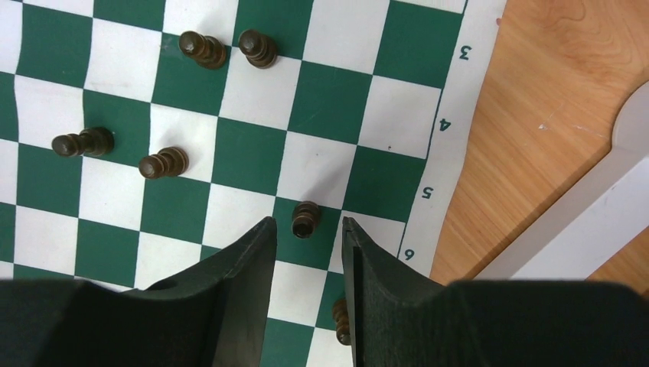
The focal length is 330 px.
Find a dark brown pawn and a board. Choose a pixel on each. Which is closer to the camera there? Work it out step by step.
Dark brown pawn: pixel (201, 47), depth: about 14.7 cm
Board: pixel (332, 129), depth: about 17.3 cm
Comparison: 14.7 < 17.3
Closer to the camera: dark brown pawn
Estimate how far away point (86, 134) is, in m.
0.168
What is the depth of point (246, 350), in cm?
8.8
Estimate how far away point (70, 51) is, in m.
0.172
